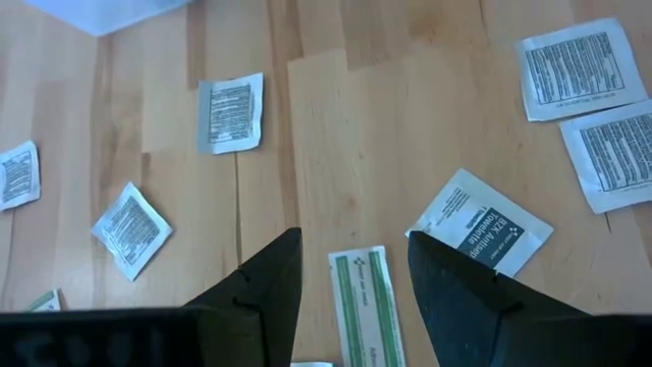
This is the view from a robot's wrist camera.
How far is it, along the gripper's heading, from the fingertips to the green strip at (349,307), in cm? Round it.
6 centimeters.
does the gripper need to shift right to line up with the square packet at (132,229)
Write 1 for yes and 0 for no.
0
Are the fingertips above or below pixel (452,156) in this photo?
Below.
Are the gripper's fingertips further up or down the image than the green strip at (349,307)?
Up.
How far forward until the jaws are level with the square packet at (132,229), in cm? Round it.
12 centimeters.
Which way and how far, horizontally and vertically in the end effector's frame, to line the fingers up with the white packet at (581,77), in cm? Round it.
13 centimeters to the right and 5 centimeters up.
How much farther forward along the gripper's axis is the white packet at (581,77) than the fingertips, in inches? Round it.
4 inches.
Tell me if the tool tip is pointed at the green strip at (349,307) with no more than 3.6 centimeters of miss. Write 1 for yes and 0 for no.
0
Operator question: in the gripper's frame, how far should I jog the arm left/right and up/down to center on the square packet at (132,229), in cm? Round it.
16 centimeters to the left and 6 centimeters down.
